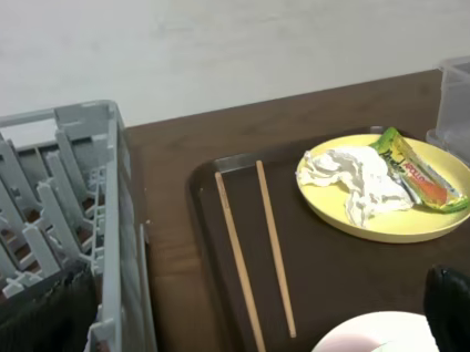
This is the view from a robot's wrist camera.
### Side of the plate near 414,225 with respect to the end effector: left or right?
Right.

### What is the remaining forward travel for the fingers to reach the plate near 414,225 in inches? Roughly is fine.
8 inches.

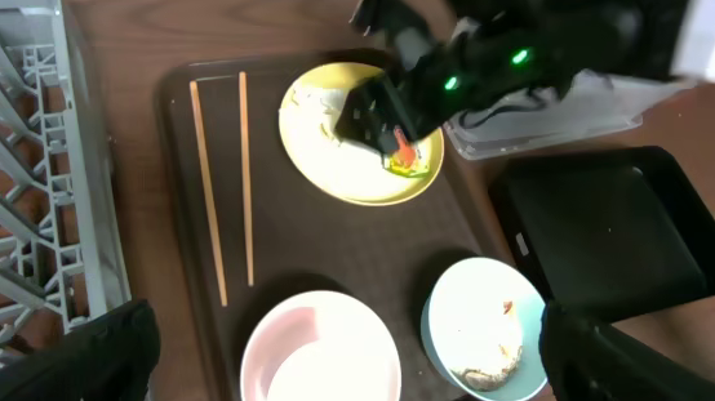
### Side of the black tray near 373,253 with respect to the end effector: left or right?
Right.

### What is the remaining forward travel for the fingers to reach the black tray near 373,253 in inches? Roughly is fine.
10 inches.

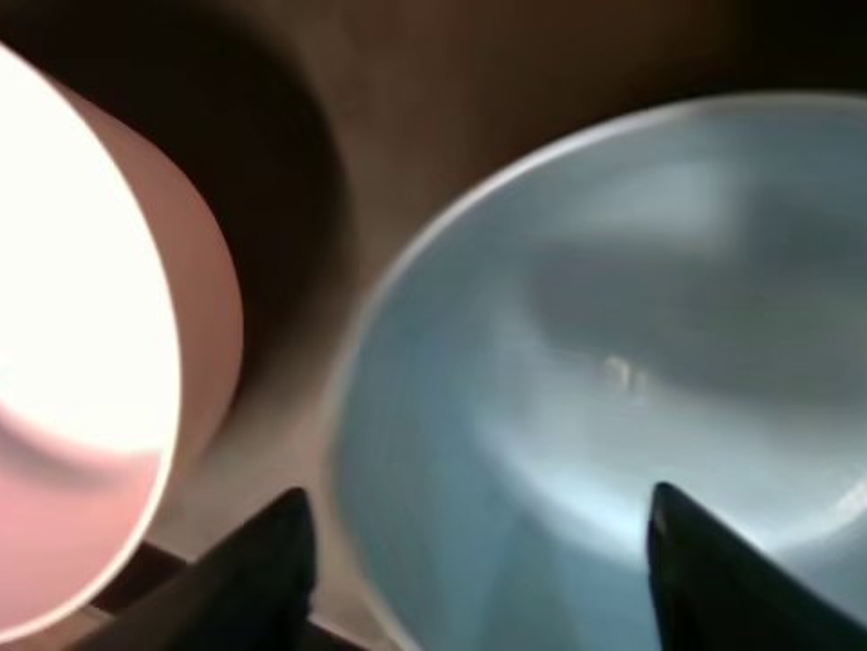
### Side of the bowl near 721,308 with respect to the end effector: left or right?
Right.

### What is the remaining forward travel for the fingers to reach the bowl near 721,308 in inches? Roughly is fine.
2 inches.

